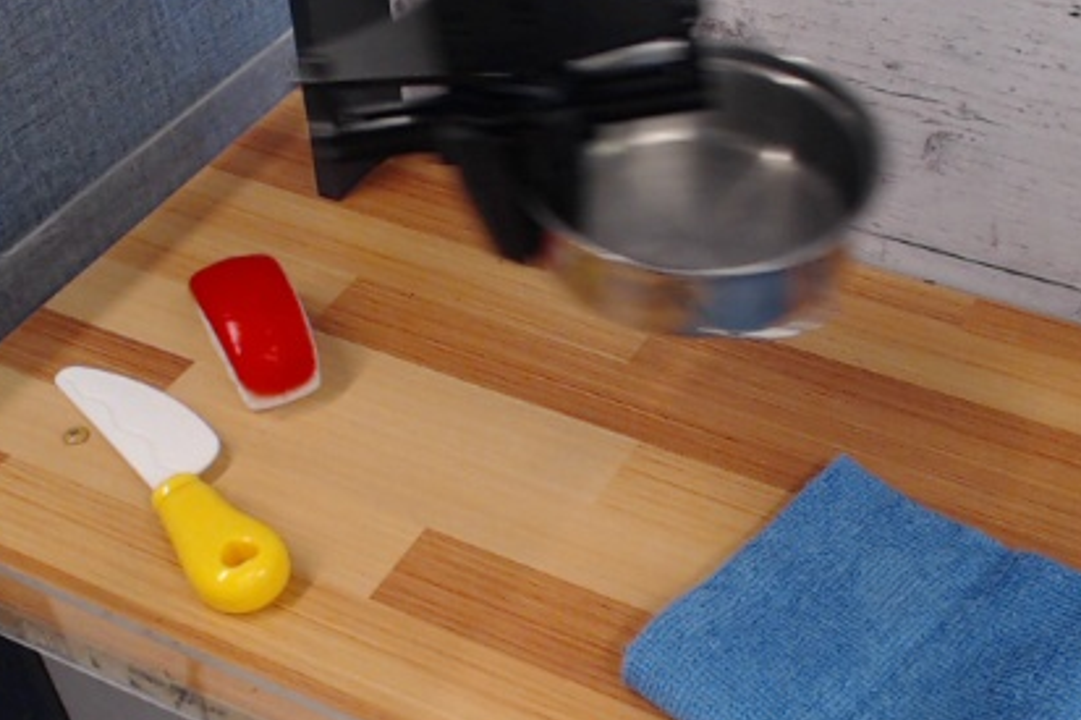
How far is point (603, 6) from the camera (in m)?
0.396
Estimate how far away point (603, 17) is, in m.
0.394
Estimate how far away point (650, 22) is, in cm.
38.9
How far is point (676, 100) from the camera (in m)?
0.408
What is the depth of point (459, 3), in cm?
37.4
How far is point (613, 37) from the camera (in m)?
0.388
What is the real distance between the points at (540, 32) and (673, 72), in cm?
4.0
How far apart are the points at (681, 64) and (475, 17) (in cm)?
5.6
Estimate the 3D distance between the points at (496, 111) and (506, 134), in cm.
0.8
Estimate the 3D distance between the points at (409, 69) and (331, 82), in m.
0.020
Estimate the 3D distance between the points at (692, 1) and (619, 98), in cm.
3.1
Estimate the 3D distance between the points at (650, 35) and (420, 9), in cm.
6.3
